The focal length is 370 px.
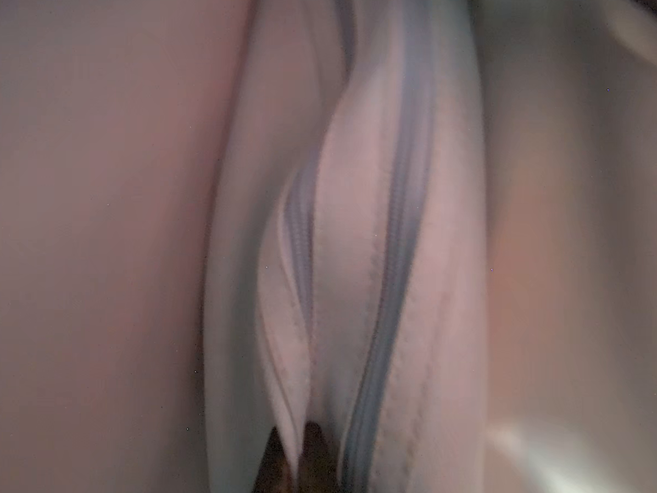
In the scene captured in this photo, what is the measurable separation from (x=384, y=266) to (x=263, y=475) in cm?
4.9

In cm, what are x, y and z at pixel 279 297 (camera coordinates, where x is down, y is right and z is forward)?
(1.1, -1.3, 9.0)

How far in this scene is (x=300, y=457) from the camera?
3.09 inches

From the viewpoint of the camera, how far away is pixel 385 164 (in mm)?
88

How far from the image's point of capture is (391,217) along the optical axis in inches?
3.50

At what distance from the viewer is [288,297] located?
90mm

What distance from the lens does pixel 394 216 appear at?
0.089 m

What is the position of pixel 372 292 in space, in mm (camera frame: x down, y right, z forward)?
(10, 10, 89)

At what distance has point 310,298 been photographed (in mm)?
90

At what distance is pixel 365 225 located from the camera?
3.51 inches

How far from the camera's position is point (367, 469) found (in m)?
0.083

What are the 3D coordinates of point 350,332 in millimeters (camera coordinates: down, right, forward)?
(19, 5, 89)

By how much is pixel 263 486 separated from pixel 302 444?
12mm

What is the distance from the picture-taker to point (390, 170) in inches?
3.47
